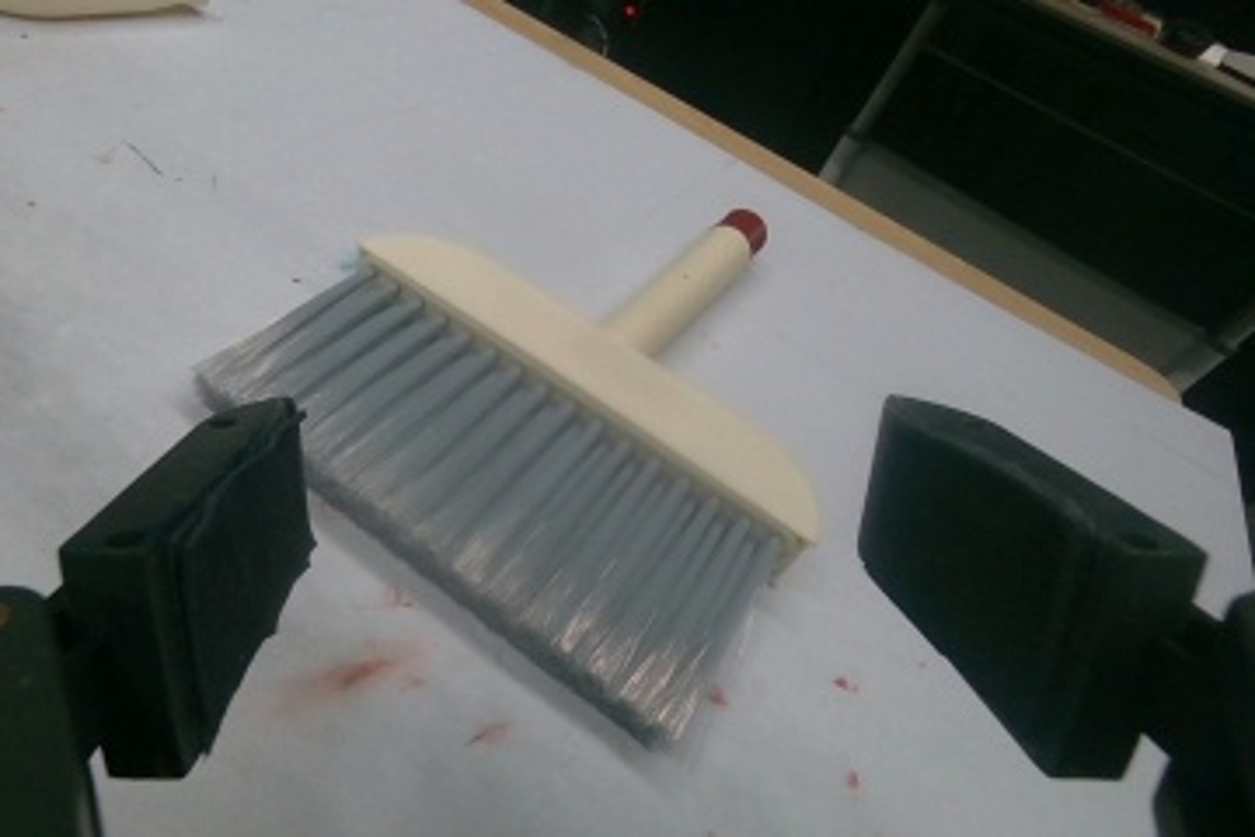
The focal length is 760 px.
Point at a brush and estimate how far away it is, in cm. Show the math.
Position in the image: (556, 420)
Opposite edges: (387, 237), (796, 557)
Apparent size = sqrt((796 - 387)**2 + (557 - 237)**2) = 519 px
Real size ~ 15.5 cm
Distance from the camera = focal length * real size / apparent size = 760 * 15.5 / 519 = 22.7 cm
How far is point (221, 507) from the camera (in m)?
0.074
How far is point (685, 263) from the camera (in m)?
0.292
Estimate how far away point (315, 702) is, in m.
0.156
